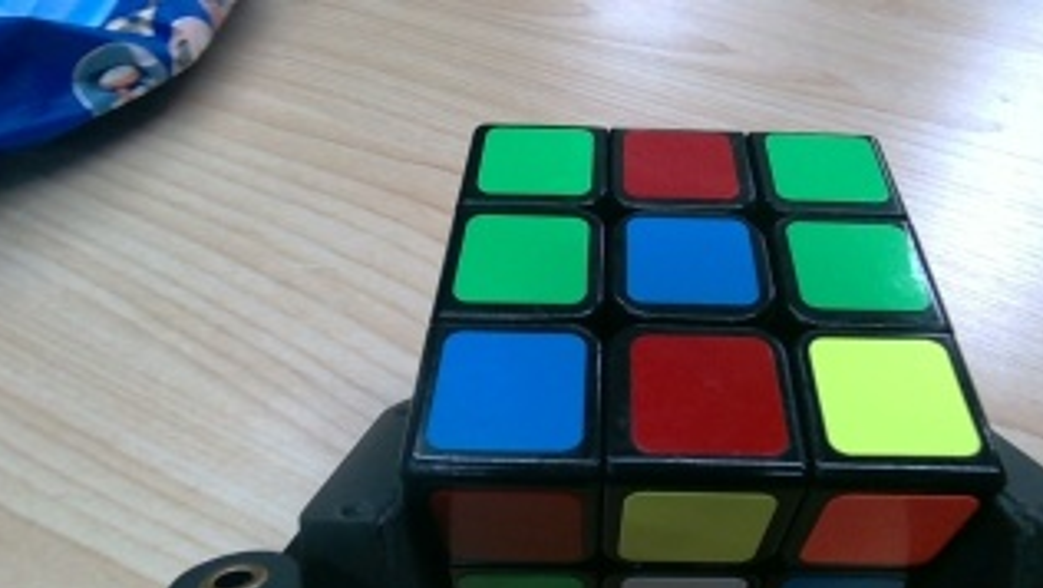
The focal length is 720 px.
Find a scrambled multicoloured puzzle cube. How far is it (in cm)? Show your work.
Location: (701, 454)
Edge pixels: (417, 398), (975, 398)
Span in the image = 975 − 417 = 558 px
True span ≈ 5.0 cm
Depth = focal length × true span / span in the image = 720 × 5.0 / 558 = 6.5 cm
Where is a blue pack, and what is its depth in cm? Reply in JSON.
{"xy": [24, 64], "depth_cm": 16.2}
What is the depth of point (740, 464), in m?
0.060
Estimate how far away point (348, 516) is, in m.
0.062
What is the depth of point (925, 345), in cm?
6.8
